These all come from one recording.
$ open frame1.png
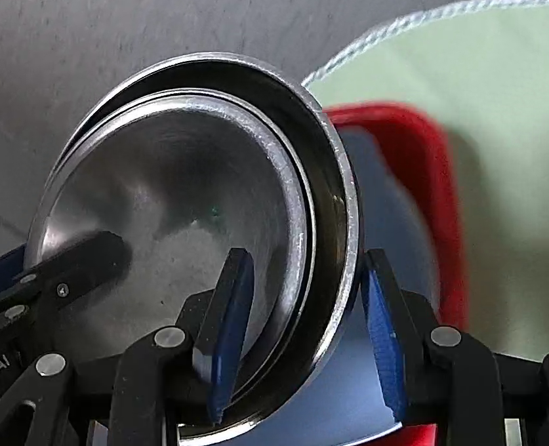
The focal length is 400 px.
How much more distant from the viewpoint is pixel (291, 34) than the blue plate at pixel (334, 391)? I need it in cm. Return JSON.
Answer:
{"value_cm": 85.4}
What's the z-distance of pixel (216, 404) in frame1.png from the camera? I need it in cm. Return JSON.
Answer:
{"value_cm": 7.8}
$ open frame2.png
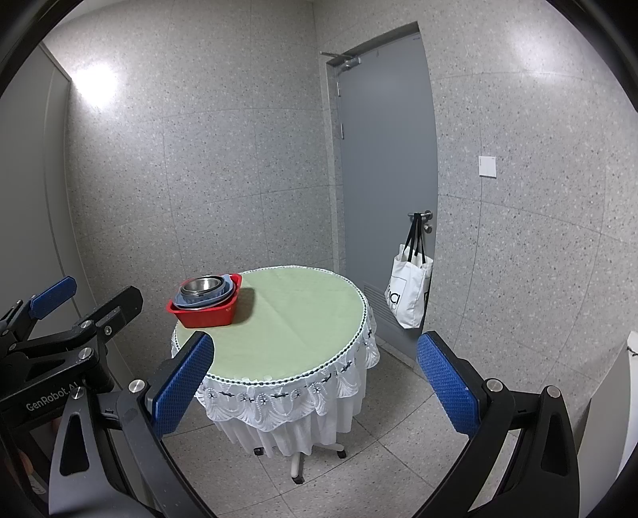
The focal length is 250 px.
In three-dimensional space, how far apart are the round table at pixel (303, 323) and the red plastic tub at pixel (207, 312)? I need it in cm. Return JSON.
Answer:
{"value_cm": 20.5}
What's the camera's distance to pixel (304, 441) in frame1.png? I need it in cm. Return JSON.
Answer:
{"value_cm": 15.4}
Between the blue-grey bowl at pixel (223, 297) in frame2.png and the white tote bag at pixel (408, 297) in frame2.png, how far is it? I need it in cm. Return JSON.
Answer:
{"value_cm": 73.2}
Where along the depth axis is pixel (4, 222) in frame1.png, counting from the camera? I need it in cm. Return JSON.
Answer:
{"value_cm": 92.6}
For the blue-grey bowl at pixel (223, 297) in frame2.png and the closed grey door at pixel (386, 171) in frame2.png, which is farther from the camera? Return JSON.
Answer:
{"value": "closed grey door"}
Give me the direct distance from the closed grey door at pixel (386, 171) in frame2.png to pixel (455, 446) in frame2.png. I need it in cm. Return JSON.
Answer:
{"value_cm": 122.2}
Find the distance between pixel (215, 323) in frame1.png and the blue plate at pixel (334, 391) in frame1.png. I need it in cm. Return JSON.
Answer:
{"value_cm": 9.1}
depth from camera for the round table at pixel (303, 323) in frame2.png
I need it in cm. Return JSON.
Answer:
{"value_cm": 50.0}
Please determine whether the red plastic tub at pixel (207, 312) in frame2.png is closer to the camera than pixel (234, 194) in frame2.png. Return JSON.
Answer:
{"value": true}
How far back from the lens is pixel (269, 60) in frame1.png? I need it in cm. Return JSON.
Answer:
{"value_cm": 107.1}
